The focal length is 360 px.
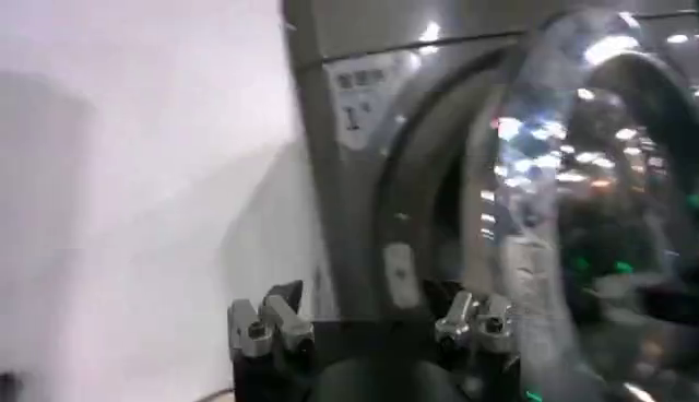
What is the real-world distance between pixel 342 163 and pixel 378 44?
0.564 feet

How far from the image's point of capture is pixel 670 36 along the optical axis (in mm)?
568

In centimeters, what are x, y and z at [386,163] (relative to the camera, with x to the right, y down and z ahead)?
(4.7, -5.7, 48.3)

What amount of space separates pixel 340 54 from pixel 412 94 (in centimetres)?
11.2

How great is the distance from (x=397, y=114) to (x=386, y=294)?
240 millimetres

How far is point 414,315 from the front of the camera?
467mm

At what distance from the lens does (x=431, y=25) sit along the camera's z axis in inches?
19.68

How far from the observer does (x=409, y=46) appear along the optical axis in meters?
0.49

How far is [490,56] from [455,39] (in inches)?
2.14

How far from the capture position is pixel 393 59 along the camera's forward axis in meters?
0.49

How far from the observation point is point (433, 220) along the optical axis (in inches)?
19.29

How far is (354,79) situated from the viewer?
0.49 meters

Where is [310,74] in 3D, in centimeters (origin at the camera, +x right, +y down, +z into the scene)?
(-5.5, -18.0, 49.6)

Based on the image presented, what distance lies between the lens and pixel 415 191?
490 millimetres

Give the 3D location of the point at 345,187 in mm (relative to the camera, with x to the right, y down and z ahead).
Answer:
(-6, -24, 482)

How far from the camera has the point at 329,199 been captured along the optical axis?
0.49m

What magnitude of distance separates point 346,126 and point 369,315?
252 mm

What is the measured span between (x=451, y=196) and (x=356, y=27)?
265 mm
